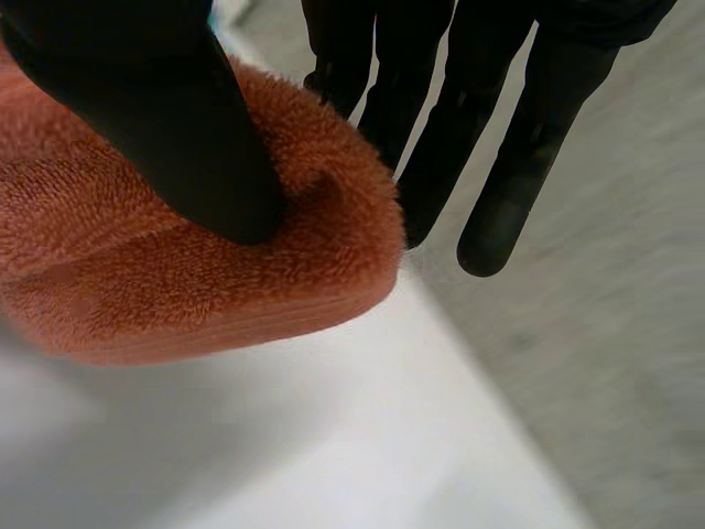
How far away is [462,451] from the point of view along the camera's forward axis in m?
0.385

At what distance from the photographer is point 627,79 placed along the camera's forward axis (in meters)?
0.525

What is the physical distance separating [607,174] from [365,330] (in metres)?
0.372

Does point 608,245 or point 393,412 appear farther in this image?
point 608,245

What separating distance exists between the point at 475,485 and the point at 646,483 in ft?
0.937

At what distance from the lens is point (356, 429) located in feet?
0.973

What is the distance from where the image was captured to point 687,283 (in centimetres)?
48.9

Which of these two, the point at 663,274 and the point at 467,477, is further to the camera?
the point at 663,274

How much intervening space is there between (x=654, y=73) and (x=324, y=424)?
1.816 feet

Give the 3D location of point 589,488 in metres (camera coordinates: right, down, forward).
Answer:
(0.297, 0.280, 0.528)

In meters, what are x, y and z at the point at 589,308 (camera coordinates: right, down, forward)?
(0.300, 0.059, 0.537)

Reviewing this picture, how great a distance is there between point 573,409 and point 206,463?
49.3cm

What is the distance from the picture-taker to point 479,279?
607mm

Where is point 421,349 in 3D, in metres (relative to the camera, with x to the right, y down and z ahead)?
(0.079, 0.097, 0.472)

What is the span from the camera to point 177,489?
189 millimetres

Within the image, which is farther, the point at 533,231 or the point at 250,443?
the point at 533,231

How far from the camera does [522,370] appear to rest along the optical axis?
573 mm

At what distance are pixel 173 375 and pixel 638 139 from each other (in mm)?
567

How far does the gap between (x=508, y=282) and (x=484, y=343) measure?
0.090 metres

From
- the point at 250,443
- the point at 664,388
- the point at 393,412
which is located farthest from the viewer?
the point at 664,388

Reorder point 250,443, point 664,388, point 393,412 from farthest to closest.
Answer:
point 664,388 > point 393,412 > point 250,443

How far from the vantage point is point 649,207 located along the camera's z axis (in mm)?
509

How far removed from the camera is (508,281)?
0.587m
